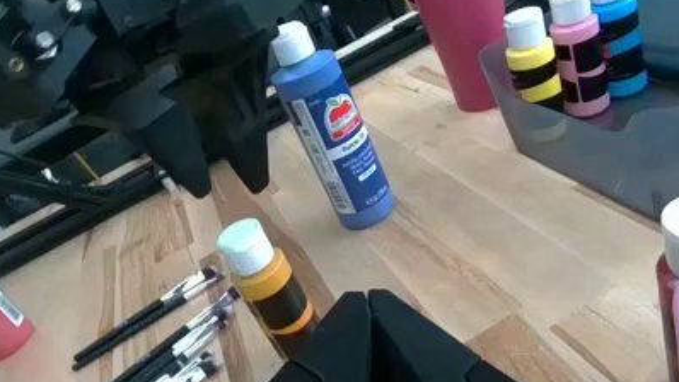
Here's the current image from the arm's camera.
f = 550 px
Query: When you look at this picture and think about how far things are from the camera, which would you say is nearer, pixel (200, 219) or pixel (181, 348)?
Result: pixel (181, 348)
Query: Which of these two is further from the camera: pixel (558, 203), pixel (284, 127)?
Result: pixel (284, 127)
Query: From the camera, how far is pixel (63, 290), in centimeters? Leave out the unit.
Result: 57.1
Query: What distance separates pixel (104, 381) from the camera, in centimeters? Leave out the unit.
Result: 41.0
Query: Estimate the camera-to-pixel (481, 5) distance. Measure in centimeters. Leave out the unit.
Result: 48.5
